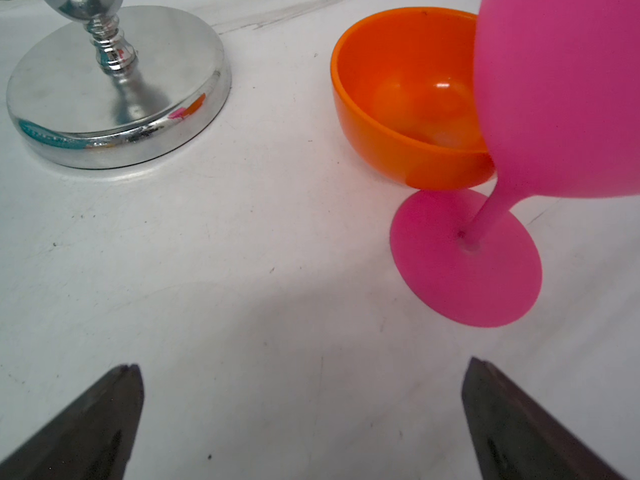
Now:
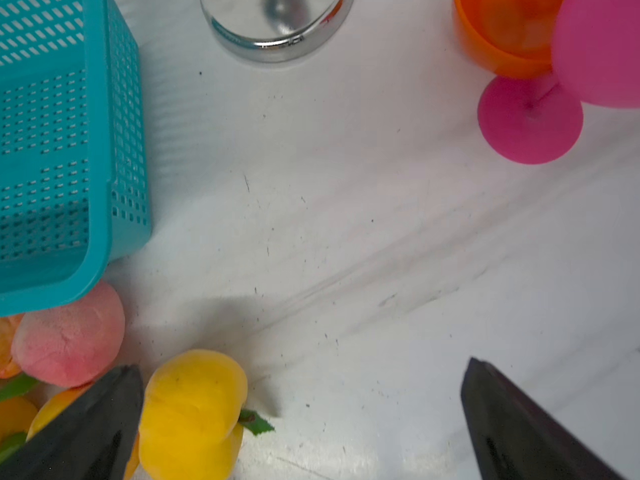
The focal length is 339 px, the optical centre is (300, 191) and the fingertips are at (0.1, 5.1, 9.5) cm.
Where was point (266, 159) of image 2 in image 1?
[29, 323]
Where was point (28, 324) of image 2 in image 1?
out of view
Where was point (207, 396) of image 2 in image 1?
out of view
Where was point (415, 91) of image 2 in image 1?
[300, 213]
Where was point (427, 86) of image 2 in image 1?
[318, 207]
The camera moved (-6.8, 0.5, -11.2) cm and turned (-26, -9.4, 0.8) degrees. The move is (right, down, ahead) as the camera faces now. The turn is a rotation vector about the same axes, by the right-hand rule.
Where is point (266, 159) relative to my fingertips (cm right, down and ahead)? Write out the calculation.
Match in image 1: (29, 323)
Lens distortion: small
Corrected for the turn = (29, 323) rotated by (26, 9.4, -0.8) degrees = (124, 161)
Shift in x = 124 − 266 = -142 px
Pixels from centre = 124 − 300 = -176 px
Depth = (focal length × move right − pixels from centre × move ahead) ÷ shift = (339 × (-6.8) − (-176) × (-11.2)) ÷ (-142) = (-2305.2 − 1971.2) ÷ (-142) = -4276.4 ÷ (-142) = 30.1 cm
Right of the camera ≈ -3.0 cm
Down from the camera ≈ -2.6 cm
From the fingertips = (right, down, depth) − fingertips = (-3.0, -2.6, 30.1) − (0.1, 5.1, 9.5) = (-3.1, -7.7, 20.6) cm
Between the fingers? no
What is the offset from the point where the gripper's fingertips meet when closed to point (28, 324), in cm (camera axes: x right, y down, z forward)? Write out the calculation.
Match in image 1: out of view, so can't triangulate
Estimated depth ≈ 23.4 cm
Right of the camera ≈ -18.8 cm
Down from the camera ≈ 8.6 cm
From the fingertips = (right, down, depth) − fingertips = (-18.8, 8.6, 23.4) − (0.1, 5.1, 9.5) = (-18.9, 3.5, 13.9) cm
Between the fingers? no
